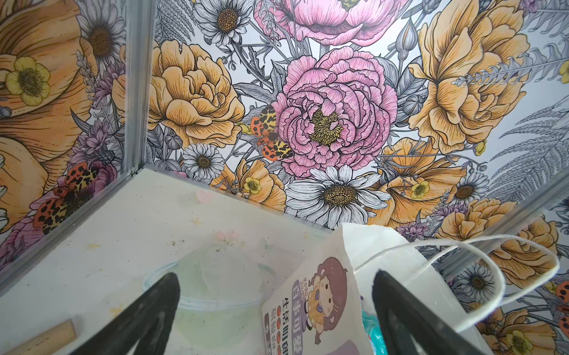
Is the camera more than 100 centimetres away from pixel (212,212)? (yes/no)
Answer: no
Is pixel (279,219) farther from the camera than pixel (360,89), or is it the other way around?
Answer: pixel (279,219)
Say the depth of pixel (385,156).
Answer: 59.4 centimetres
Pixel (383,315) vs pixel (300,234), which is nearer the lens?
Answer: pixel (383,315)
